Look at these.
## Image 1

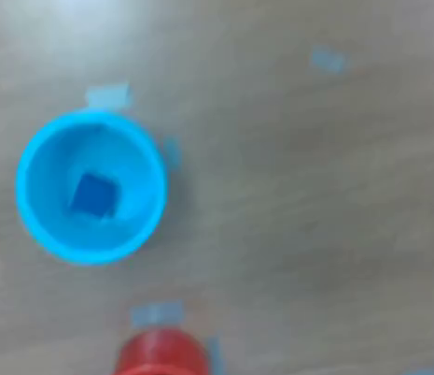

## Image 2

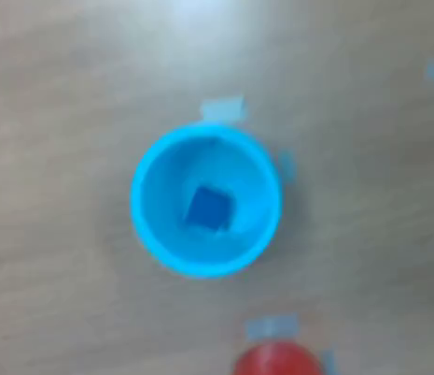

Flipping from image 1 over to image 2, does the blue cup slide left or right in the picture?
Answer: Right
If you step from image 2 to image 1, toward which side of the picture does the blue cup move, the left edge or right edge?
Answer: Left edge
